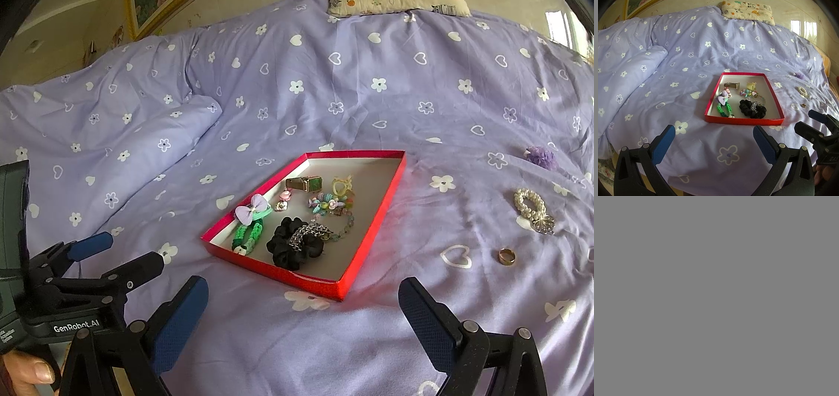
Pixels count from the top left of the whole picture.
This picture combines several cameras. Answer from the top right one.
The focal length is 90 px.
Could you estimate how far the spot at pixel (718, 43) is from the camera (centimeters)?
roughly 55.4 cm

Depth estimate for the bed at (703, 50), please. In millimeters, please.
roughly 566 mm

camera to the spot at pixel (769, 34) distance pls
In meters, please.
roughly 0.482 m

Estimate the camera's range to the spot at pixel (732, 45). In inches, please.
roughly 21.4 in

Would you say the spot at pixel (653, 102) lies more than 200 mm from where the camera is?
yes

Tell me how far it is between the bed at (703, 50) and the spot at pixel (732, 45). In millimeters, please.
roughly 203 mm

